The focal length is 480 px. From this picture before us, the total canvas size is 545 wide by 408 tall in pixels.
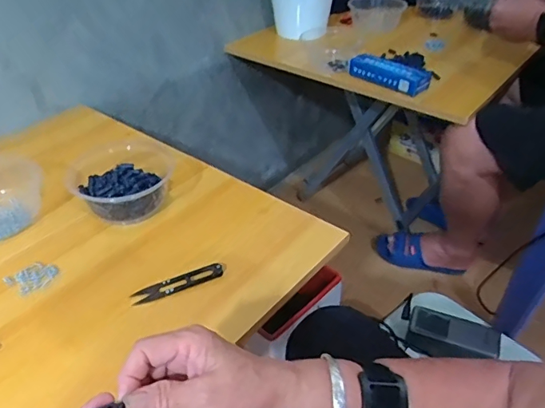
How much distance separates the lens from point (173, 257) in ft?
1.814

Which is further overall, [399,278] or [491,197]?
[399,278]

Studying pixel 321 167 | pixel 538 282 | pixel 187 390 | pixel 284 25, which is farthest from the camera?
pixel 321 167

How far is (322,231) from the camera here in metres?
0.570

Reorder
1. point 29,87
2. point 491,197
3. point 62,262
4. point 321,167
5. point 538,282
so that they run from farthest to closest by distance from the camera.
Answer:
point 321,167
point 538,282
point 491,197
point 29,87
point 62,262

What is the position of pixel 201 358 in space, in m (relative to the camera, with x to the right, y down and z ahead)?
(-0.046, 0.100, 0.306)

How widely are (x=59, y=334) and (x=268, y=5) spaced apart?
0.823 metres

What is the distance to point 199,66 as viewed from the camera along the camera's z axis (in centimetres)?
100.7

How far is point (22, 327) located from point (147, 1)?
2.015ft

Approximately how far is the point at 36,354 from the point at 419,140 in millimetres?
1035

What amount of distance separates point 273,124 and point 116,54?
0.442m

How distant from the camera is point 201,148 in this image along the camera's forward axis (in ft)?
3.518

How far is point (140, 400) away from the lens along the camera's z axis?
0.967ft

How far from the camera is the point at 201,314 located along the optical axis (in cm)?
49.4

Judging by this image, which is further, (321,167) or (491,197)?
(321,167)

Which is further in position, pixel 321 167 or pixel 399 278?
pixel 321 167

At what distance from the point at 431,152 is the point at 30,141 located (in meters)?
0.912

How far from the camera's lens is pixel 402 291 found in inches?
42.56

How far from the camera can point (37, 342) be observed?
0.468 metres

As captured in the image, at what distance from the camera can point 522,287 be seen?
946 millimetres

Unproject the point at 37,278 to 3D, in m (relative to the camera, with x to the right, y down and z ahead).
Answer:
(-0.259, 0.082, 0.524)

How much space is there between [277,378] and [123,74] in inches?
28.45

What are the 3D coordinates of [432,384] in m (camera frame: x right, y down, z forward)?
(0.117, 0.132, 0.343)
